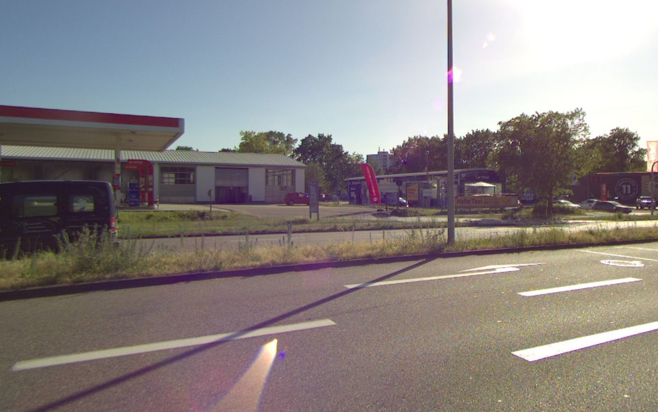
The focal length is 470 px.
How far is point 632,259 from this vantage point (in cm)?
946

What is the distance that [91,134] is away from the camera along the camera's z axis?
124 feet

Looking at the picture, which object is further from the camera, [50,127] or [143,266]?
[50,127]

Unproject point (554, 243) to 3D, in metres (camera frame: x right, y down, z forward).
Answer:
(6.07, 0.99, 12.01)

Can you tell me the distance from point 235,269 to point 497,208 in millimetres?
35180

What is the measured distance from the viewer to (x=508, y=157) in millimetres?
36306

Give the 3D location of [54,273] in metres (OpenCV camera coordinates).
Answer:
(-3.95, 0.94, 7.32)

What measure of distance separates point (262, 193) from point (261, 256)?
5072cm

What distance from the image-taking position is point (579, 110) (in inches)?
1407

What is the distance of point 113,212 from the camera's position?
1055 cm

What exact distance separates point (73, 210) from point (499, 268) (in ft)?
28.3

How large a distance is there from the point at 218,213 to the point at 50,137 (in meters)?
19.1

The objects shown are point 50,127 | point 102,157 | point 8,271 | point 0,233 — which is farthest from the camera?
point 102,157

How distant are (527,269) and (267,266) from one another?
4821 mm

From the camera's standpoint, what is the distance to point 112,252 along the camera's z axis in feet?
26.9

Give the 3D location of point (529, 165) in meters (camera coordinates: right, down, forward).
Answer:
(15.43, -2.96, 34.23)

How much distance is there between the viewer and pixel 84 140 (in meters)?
41.3

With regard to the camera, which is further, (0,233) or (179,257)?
(0,233)

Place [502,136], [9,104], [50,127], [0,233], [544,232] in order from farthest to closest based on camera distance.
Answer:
[502,136] > [50,127] > [9,104] > [544,232] > [0,233]

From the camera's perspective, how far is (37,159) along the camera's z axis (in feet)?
164

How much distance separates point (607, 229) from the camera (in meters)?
13.7

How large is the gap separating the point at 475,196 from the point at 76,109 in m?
30.2

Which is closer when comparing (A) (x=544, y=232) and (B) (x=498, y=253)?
(B) (x=498, y=253)
